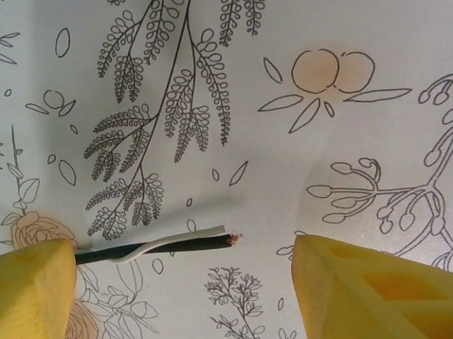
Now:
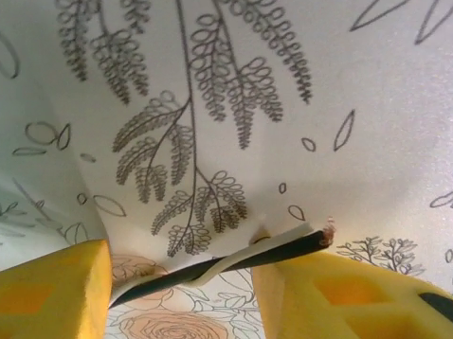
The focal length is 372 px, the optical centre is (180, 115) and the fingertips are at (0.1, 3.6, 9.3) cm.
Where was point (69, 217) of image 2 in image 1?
[33, 171]
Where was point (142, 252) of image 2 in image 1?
[70, 224]
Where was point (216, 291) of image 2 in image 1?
[108, 283]
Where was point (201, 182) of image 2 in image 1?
[139, 177]
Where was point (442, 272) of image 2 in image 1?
[273, 319]
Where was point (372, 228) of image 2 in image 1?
[236, 260]
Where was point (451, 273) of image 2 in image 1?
[279, 322]
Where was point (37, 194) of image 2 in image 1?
[21, 143]
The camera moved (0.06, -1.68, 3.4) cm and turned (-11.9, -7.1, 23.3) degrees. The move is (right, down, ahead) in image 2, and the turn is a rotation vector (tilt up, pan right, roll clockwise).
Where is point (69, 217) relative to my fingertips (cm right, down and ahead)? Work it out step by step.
Same point in image 1: (33, 171)
Lens distortion: small
With the camera's turn undone = (33, 171) rotated by (11.9, 7.1, -23.3) degrees = (102, 136)
Parallax in y = 136 - 217 = -81 px
Pixels from centre = 136 - 115 = 21 px
Depth = (focal length * move down - pixels from centre * move ahead) / parallax = (372 * (-1.68) - 21 * 3.4) / (-81) = (-624.96 - 71.4) / (-81) = -696.36 / (-81) = 8.6 cm
Right of the camera = (x - centre x) * depth / focal length = (69 - 180) * 8.6 / 372 = -2.6 cm
Down from the camera = (y - centre y) * depth / focal length = (217 - 115) * 8.6 / 372 = 2.4 cm
From the fingertips = (right, down, depth) - fingertips = (-2.6, 2.4, 8.6) - (0.1, 3.6, 9.3) = (-2.7, -1.2, -0.7) cm
Between the fingers? maybe
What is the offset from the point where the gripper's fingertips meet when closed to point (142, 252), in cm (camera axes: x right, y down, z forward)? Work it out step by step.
Same point in image 1: (70, 224)
Lens distortion: small
With the camera's turn undone = (70, 224) rotated by (11.9, 7.1, -23.3) degrees = (155, 167)
Parallax in y = 167 - 252 = -85 px
Pixels from centre = 167 - 115 = 52 px
Depth = (focal length * move down - pixels from centre * move ahead) / parallax = (372 * (-1.68) - 52 * 3.4) / (-85) = (-624.96 - 176.8) / (-85) = -801.76 / (-85) = 9.4 cm
Right of the camera = (x - centre x) * depth / focal length = (142 - 180) * 9.4 / 372 = -1.0 cm
Down from the camera = (y - centre y) * depth / focal length = (252 - 115) * 9.4 / 372 = 3.5 cm
From the fingertips = (right, down, depth) - fingertips = (-1.0, 3.5, 9.4) - (0.1, 3.6, 9.3) = (-1.1, -0.1, 0.1) cm
Between the fingers? yes
